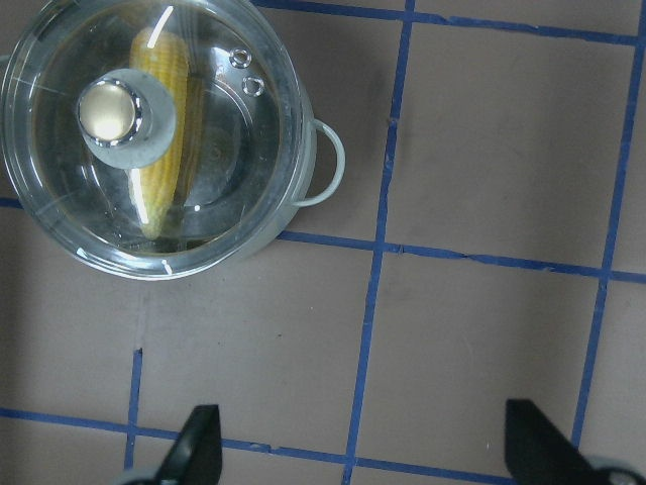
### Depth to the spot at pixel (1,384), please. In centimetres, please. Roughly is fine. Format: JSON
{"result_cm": 53}

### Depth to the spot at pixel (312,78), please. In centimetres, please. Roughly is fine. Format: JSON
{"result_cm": 48}

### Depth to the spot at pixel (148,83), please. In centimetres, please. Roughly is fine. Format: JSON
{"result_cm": 33}

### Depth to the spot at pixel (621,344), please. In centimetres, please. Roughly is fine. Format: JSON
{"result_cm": 49}

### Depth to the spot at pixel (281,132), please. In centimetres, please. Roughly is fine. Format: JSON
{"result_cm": 37}

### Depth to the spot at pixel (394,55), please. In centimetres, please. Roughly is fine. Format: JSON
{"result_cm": 48}

